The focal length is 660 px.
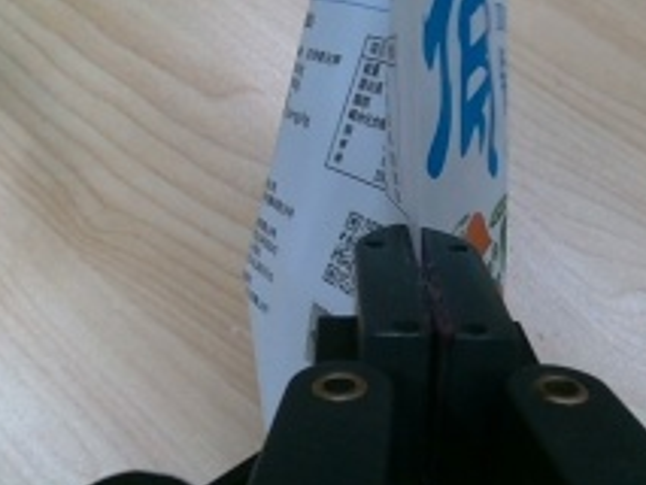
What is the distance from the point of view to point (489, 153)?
0.469ft

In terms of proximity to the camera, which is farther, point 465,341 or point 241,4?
point 241,4

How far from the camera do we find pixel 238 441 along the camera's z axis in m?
0.208

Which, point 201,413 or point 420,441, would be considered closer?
point 420,441

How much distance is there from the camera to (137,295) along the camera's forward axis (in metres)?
0.222

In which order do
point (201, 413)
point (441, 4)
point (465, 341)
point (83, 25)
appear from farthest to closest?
point (83, 25) > point (201, 413) > point (441, 4) > point (465, 341)

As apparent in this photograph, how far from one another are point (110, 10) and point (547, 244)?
0.592 ft

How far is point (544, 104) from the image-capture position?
236 millimetres

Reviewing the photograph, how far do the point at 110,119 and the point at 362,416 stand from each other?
0.653ft

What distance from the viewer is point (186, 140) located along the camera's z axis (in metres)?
0.236

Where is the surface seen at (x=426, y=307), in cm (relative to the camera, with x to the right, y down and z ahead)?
(1.4, 0.9, 8.6)

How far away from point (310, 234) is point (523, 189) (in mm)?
115

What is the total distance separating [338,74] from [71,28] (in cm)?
16.0

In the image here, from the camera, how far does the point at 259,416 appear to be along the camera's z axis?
0.689ft

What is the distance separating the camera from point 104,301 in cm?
22.2

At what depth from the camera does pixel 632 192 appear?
227mm

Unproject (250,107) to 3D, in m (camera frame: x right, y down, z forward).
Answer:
(-0.026, -0.048, 0.239)

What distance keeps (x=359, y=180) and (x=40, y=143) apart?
15.3 cm

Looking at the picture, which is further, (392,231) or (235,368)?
(235,368)

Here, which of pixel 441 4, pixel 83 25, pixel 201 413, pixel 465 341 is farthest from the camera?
pixel 83 25

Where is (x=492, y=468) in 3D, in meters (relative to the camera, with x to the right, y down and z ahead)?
(0.021, 0.027, 0.078)

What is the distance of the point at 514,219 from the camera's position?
0.225m

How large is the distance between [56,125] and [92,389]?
9.4 centimetres
